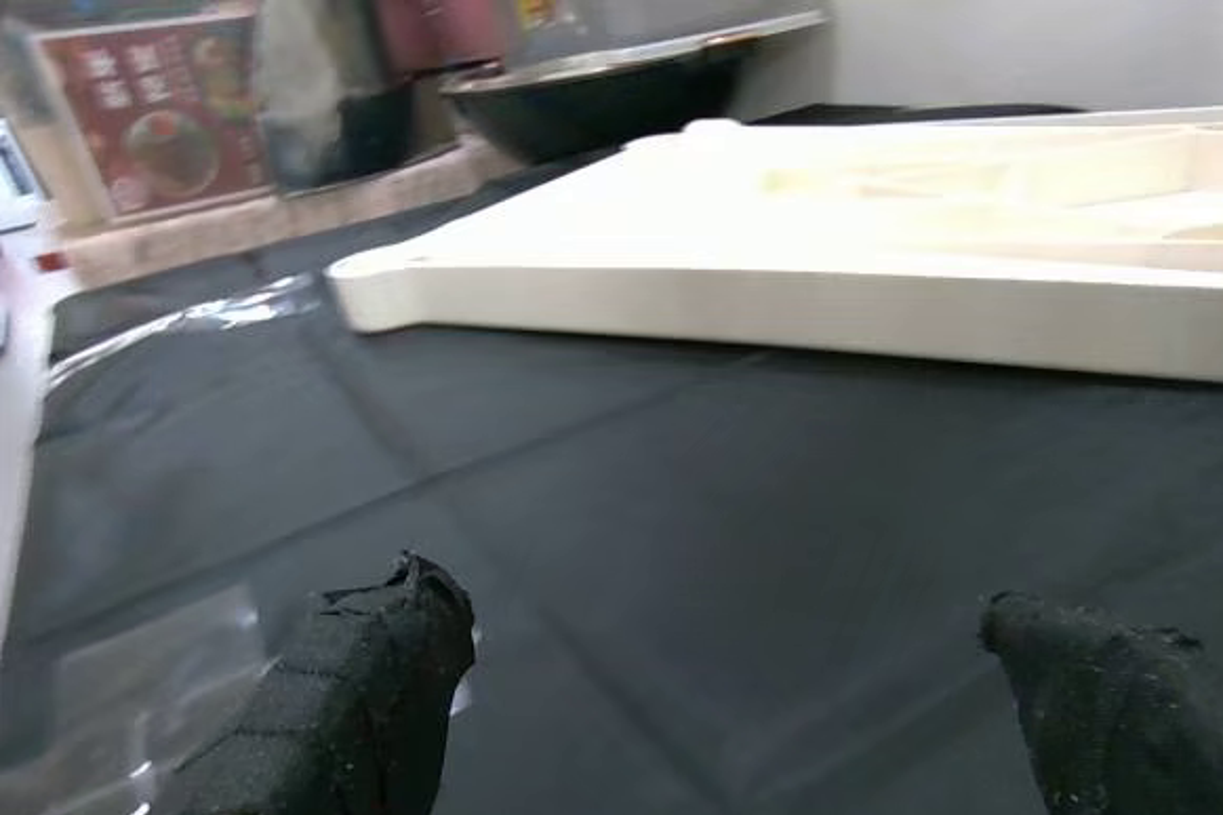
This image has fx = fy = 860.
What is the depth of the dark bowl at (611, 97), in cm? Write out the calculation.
Real span ≈ 27.6 cm
Opposite edges: (473, 127), (739, 71)
Span in pixels = sqrt((739 - 473)^2 + (127 - 71)^2) = 272 px
Distance = focal length * real span / span in pixels = 860 * 27.6 / 272 = 87.3 cm
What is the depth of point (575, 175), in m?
0.612
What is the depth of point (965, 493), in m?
0.260
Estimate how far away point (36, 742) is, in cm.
22.4
